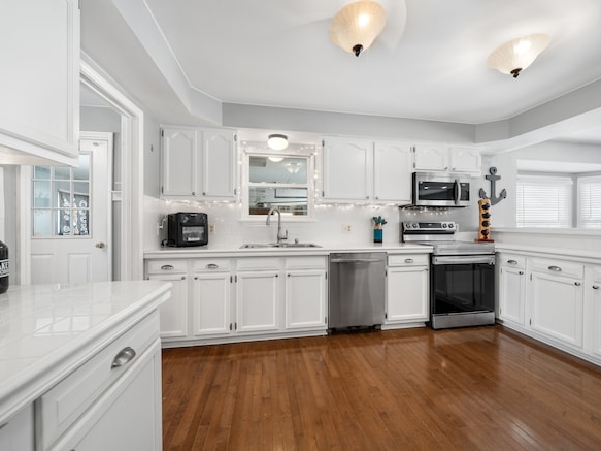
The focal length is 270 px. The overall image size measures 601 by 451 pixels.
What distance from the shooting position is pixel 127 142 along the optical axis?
2388 mm

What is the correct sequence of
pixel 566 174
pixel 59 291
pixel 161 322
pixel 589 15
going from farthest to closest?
pixel 566 174 > pixel 161 322 > pixel 589 15 > pixel 59 291

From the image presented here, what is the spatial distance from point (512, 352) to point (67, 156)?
3544 mm

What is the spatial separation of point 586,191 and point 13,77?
8.14 metres

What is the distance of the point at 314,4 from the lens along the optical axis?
1.67 meters

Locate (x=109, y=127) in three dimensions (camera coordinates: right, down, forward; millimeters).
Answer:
(-2014, -1036, 2937)

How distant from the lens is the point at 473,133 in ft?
11.8

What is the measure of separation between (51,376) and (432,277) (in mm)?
3251

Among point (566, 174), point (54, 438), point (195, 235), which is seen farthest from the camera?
point (566, 174)

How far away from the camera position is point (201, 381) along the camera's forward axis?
210 centimetres

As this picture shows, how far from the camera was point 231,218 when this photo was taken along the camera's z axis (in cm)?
337

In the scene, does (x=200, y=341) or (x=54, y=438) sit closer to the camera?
(x=54, y=438)

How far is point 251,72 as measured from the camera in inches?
96.6

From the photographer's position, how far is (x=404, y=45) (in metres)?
2.04

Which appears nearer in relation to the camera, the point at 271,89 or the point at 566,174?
the point at 271,89

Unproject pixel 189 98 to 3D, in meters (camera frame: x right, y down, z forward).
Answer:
(-1.06, -1.21, 2.63)

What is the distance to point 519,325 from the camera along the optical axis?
2.94 meters

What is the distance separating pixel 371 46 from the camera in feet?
6.72

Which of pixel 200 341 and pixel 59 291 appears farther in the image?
pixel 200 341

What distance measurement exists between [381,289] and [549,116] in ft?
8.58

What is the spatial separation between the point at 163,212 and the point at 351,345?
2473mm

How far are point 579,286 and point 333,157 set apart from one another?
2629 millimetres

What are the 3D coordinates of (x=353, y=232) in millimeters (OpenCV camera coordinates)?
(702, 96, 3616)
